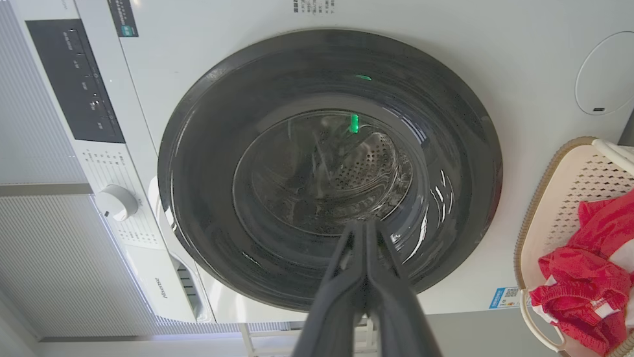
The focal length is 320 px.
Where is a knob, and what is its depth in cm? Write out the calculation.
Pixel: (118, 204)
Opposite edges: (105, 187), (127, 218)
Apparent span = √((127 - 105)² + (218 - 187)²) = 38 px
True span ≈ 5.7 cm
Depth = focal length × true span / apparent span = 320 × 5.7 / 38 = 48.0 cm
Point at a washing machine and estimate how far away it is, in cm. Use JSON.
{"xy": [293, 98], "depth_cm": 38.1}
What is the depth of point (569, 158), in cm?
45.9
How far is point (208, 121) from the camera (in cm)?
36.3
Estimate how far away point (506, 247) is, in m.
0.581
